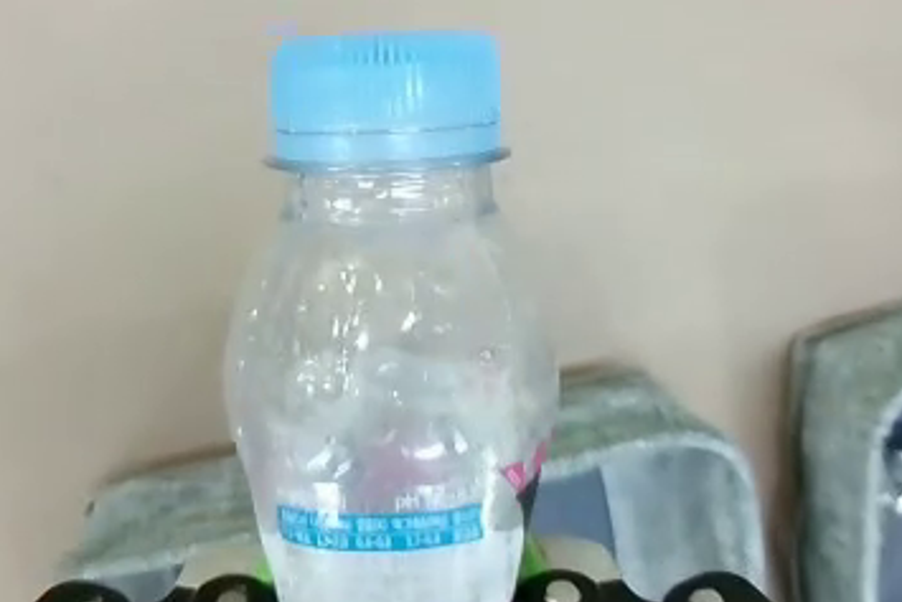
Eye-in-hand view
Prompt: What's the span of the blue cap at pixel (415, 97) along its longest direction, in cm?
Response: About 2.7 centimetres.

